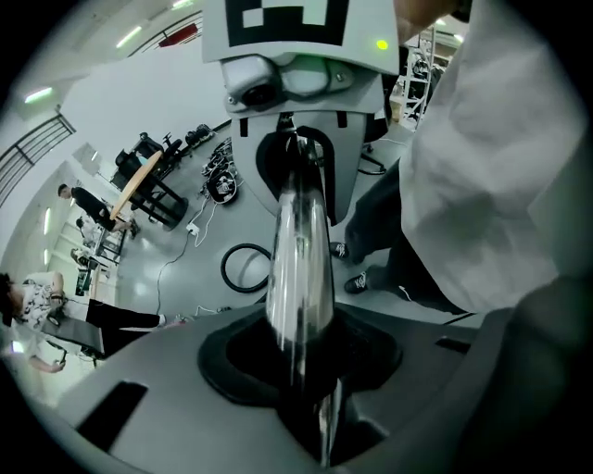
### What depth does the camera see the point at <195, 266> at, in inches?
about 47.6in

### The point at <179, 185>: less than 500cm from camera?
yes

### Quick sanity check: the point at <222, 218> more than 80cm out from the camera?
yes

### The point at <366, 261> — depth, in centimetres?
about 91.3cm

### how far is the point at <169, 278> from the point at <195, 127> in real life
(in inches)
about 142.3in

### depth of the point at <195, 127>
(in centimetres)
about 253.8cm

